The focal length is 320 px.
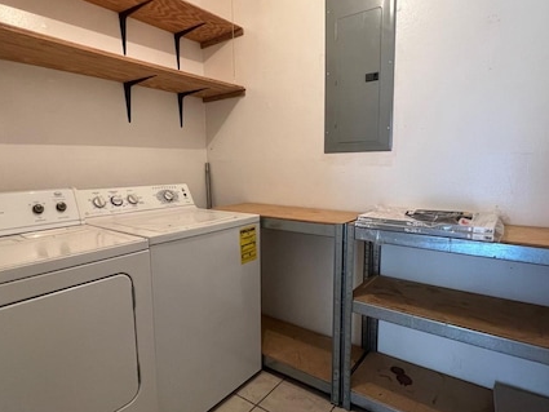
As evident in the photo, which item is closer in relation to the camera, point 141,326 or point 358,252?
point 141,326

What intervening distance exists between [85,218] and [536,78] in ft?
6.68

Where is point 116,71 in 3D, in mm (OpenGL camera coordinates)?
(-842, 713, -1660)

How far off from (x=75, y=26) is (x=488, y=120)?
6.87ft

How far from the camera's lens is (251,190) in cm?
225

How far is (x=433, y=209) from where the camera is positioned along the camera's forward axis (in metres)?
1.54

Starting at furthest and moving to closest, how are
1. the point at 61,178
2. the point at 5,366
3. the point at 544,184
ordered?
1. the point at 61,178
2. the point at 544,184
3. the point at 5,366

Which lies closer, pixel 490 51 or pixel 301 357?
pixel 490 51

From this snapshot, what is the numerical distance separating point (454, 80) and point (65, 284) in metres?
1.76

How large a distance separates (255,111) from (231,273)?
114 cm

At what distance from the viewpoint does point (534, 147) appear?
137cm

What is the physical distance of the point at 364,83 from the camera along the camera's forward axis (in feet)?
5.63

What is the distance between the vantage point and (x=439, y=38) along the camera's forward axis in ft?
4.98

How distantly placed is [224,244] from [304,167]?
0.78 metres

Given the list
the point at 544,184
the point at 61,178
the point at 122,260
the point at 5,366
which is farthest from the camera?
the point at 61,178

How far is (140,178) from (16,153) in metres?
0.66

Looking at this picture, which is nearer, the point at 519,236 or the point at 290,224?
the point at 519,236

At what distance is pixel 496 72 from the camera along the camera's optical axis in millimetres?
1416

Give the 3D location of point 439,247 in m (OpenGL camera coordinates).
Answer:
(0.62, -0.16, -1.23)

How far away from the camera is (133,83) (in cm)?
188

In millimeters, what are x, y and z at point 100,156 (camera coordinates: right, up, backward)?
(-1016, 284, -1811)

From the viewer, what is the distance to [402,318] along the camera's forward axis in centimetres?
138

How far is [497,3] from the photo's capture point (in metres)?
1.39
